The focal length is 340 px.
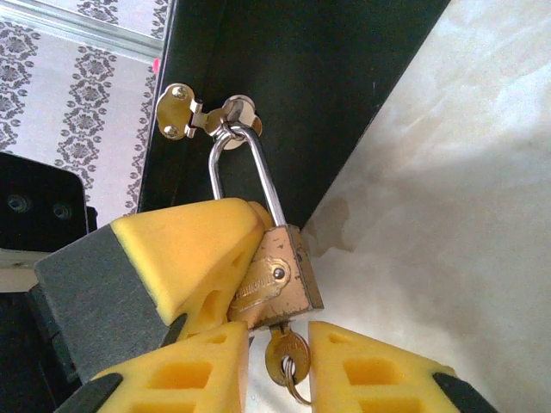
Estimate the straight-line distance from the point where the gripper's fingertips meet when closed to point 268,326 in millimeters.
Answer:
5

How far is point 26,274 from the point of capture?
132 mm

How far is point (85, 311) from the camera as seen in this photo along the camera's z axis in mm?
89

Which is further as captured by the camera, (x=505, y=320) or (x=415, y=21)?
(x=415, y=21)

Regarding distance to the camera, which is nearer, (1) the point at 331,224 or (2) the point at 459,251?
(2) the point at 459,251

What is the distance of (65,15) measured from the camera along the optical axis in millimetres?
647

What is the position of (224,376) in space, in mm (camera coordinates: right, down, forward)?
(-10, 31, 63)

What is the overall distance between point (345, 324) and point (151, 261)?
8.9 cm

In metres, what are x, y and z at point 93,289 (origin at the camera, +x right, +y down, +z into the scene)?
(-0.049, 0.021, 0.090)

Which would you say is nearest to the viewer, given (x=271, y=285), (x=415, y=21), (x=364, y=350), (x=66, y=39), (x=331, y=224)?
(x=364, y=350)

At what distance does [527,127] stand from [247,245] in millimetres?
79

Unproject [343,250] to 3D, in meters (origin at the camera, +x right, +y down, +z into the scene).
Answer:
(0.030, 0.018, 0.151)

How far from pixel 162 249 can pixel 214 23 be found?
0.237ft

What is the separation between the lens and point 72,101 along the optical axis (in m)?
0.66

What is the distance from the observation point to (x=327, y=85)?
0.13 m

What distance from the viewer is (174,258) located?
8.8cm

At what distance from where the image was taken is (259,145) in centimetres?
11.5

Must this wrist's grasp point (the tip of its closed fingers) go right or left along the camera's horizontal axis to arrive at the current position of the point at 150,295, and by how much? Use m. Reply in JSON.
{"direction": "left", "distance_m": 0.032}

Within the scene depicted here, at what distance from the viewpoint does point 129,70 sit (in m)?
0.71

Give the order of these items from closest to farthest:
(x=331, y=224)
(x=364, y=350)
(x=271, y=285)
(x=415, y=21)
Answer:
(x=364, y=350) → (x=271, y=285) → (x=415, y=21) → (x=331, y=224)

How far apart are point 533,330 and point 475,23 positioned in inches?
3.51

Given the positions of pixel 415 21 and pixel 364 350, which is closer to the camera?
pixel 364 350

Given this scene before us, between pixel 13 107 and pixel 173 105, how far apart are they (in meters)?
0.68

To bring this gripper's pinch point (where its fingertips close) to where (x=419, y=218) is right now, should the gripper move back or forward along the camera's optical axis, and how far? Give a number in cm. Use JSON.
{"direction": "forward", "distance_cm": 2.0}

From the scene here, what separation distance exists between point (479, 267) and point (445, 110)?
0.05 metres

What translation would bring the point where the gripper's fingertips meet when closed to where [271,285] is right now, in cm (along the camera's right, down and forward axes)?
(-0.2, -1.4, 0.4)

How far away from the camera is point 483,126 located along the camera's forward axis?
96 millimetres
